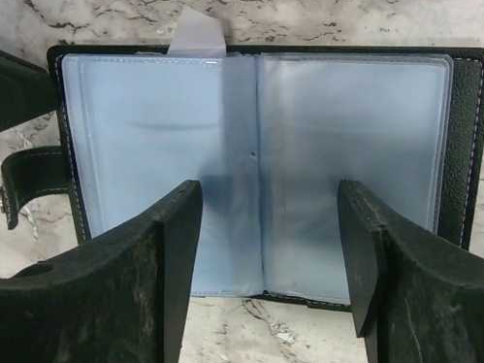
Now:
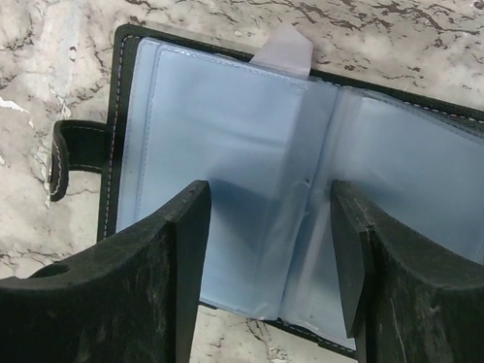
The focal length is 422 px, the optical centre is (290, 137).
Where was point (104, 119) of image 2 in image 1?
[59, 142]
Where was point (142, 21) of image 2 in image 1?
[70, 42]
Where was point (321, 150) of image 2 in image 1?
[263, 125]
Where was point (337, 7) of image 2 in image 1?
out of view
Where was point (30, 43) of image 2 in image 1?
out of view
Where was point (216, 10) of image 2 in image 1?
[134, 14]
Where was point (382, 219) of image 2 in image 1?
on the gripper
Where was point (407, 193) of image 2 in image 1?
[353, 147]
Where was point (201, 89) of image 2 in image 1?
[135, 93]
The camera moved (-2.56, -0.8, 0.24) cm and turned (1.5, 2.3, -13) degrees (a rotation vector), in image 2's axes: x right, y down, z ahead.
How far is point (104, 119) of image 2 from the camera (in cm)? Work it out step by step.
Same point in image 1: (59, 142)
Lens distortion: small
With the camera's turn undone = (59, 142) rotated by (-1.5, -2.3, 13) degrees = (41, 98)
Shift in x = 41 - 104 = -63 px
Pixels from centre = 41 - 290 = -249 px
Depth = (focal length × move right - pixels from centre × move ahead) / shift = (422 × (-2.56) - (-249) × 0.24) / (-63) = (-1080.32 - (-59.76)) / (-63) = -1020.56 / (-63) = 16.2 cm
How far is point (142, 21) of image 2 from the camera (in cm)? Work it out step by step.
Same point in image 1: (70, 42)
Lens distortion: small
With the camera's turn undone = (70, 42) rotated by (-1.5, -2.3, 13) degrees = (76, 2)
Shift in x = 76 - 142 = -66 px
Pixels from centre = 76 - 290 = -214 px
Depth = (focal length × move right - pixels from centre × move ahead) / shift = (422 × (-2.56) - (-214) × 0.24) / (-66) = (-1080.32 - (-51.36)) / (-66) = -1028.96 / (-66) = 15.6 cm
